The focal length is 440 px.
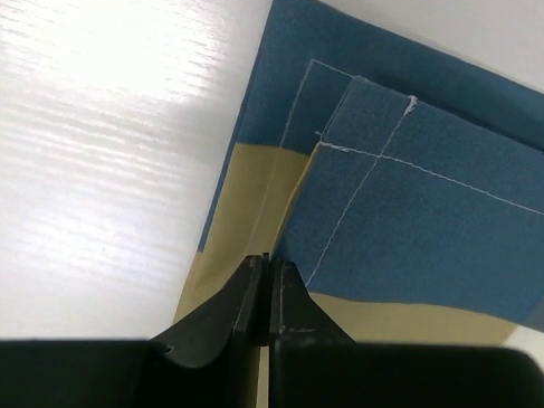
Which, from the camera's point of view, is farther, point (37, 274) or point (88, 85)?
point (37, 274)

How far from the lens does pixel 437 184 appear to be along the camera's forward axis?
0.179 m

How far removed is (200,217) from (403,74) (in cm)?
9.9

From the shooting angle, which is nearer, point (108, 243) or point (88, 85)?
point (88, 85)

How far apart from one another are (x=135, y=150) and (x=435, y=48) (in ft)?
0.399

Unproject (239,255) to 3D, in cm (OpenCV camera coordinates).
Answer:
(-1.4, 2.2, 18.8)

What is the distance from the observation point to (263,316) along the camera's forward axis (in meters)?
0.117

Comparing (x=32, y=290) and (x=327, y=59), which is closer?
(x=327, y=59)

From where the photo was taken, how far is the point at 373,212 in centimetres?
18.2

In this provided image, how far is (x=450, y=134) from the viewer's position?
17.1cm

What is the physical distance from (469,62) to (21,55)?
16.6 cm

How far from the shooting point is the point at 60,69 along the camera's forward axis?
0.536ft

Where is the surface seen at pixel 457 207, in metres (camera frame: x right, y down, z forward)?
(0.079, 0.001, 0.183)

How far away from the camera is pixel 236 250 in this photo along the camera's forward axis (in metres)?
0.188

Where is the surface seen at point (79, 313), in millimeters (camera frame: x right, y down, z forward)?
(-87, 50, 200)

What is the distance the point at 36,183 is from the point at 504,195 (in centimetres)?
19.3

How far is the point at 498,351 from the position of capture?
0.033m

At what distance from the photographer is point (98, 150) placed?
0.571ft

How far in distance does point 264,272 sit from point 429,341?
120 millimetres

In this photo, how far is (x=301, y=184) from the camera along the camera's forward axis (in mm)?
176

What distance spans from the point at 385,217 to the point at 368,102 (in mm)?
49
